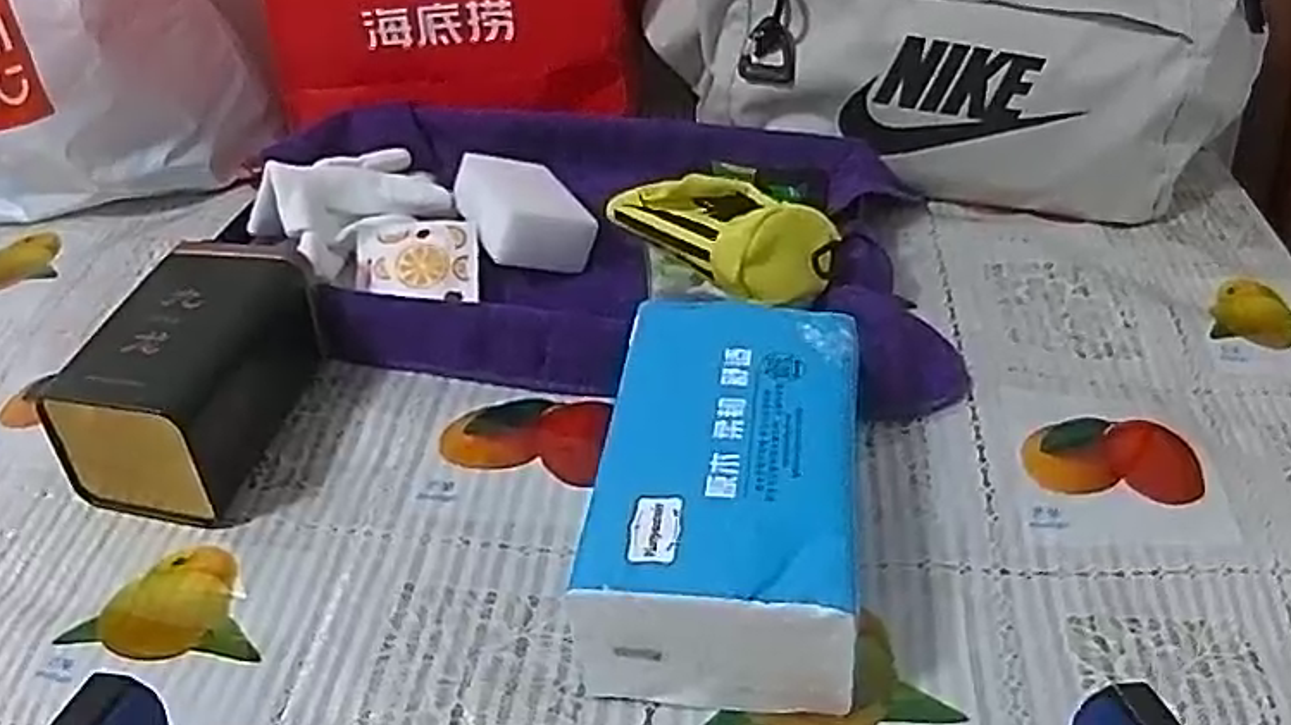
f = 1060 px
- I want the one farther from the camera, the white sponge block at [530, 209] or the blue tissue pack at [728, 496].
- The white sponge block, I'd say.
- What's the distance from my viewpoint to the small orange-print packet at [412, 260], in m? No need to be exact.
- It's 0.52 m away.
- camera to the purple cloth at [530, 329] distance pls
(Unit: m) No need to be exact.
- Its depth is about 0.46 m.
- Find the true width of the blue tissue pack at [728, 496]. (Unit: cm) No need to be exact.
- 9 cm wide.
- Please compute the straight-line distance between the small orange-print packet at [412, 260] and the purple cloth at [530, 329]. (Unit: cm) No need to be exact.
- That's roughly 9 cm.
